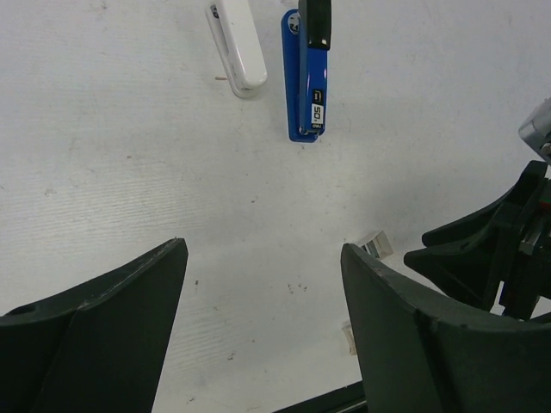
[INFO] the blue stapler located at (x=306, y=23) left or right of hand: right
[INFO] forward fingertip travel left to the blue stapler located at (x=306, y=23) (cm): 26.7
